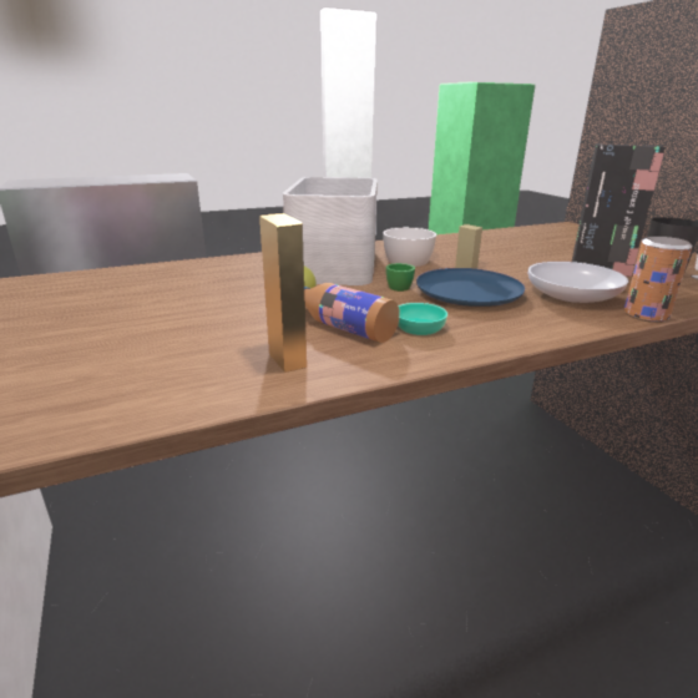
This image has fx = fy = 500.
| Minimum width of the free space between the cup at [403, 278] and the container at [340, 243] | 3.3 cm |
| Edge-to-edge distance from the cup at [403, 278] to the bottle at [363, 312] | 15.1 cm |
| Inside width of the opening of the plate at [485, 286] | 18.7 cm |
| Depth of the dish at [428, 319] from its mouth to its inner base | 2.2 cm |
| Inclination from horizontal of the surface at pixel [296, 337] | 90 deg |
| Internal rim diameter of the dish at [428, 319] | 7.5 cm |
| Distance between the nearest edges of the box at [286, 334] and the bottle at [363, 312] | 7.7 cm |
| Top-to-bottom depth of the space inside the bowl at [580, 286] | 3.6 cm |
